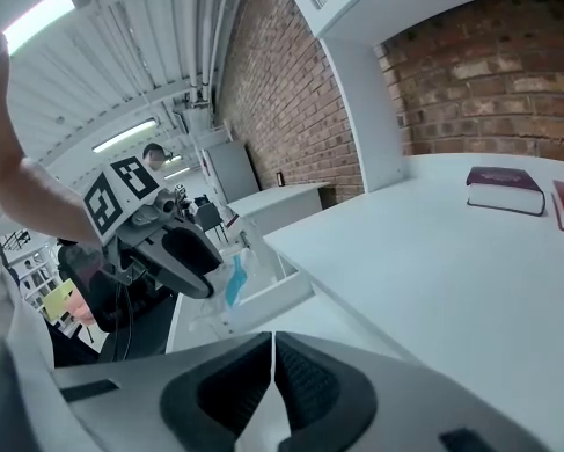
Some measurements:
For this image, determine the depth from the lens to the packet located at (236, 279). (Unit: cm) Depth: 19.7 centimetres.
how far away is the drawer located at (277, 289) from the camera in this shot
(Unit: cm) 42.8 centimetres or so.
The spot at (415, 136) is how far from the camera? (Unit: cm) The spot at (415, 136) sits about 55.1 centimetres away.
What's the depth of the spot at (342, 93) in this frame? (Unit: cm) The camera is 44.0 centimetres from the spot at (342, 93).
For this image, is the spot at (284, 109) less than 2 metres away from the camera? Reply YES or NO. YES
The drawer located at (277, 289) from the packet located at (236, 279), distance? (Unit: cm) That's roughly 25.4 centimetres.
